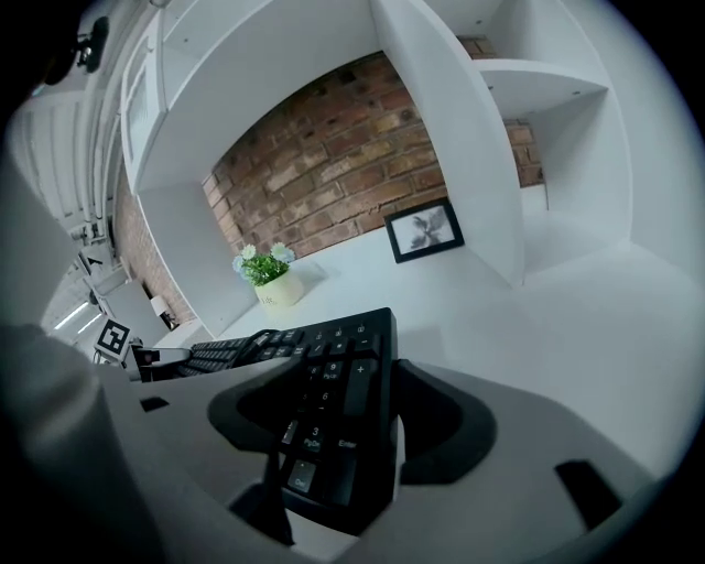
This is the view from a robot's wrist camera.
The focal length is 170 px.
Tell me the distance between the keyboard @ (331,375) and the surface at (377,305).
Just about 0.167 meters.
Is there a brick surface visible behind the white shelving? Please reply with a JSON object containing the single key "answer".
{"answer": "yes"}
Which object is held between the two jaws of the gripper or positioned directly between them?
The black keyboard
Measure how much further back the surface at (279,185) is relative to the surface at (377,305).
0.195 meters.
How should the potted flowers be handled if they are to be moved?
Grasp the pot gently and keep it upright
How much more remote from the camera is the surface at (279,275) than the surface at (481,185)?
The surface at (279,275) is 0.219 meters farther back.
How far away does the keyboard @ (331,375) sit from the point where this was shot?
Approximately 0.103 meters.
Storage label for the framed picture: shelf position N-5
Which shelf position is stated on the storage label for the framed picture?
N-5
